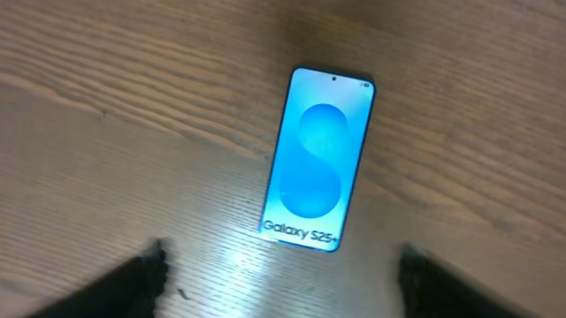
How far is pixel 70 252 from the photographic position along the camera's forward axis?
0.910ft

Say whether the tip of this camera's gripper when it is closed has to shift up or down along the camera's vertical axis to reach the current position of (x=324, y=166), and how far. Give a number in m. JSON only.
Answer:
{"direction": "up", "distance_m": 0.027}

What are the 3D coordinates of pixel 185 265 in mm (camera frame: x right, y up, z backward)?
(-96, -102, -275)

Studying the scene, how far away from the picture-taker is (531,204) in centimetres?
25.9

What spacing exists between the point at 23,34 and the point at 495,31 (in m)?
0.420

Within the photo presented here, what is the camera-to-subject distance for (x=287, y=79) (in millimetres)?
255

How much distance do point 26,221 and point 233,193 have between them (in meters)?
0.205

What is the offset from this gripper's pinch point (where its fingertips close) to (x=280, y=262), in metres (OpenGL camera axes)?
(-0.004, -0.065, -0.177)

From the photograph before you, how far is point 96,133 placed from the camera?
0.265 m

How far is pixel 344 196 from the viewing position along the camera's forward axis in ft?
0.837

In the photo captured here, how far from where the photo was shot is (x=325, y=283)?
10.75 inches

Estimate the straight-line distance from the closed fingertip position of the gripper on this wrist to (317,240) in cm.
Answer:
17.2

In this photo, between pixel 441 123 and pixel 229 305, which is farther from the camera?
pixel 229 305

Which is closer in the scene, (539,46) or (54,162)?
(539,46)

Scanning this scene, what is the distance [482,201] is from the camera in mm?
261

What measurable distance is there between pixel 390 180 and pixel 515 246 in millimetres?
133

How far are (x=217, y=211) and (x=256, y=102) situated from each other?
10.8 cm

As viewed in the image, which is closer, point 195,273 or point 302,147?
point 302,147

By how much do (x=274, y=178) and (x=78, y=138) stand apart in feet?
0.618

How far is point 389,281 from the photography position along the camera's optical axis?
0.889 ft

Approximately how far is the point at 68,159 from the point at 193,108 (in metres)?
0.130

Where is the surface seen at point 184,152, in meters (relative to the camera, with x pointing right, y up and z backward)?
(-0.093, 0.006, -0.265)

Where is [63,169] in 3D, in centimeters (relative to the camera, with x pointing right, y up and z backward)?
(-21.1, -0.9, -27.0)

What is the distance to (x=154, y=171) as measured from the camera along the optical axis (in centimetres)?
26.7

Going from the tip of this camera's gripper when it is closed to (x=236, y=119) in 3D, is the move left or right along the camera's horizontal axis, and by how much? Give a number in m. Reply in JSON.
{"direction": "left", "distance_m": 0.043}
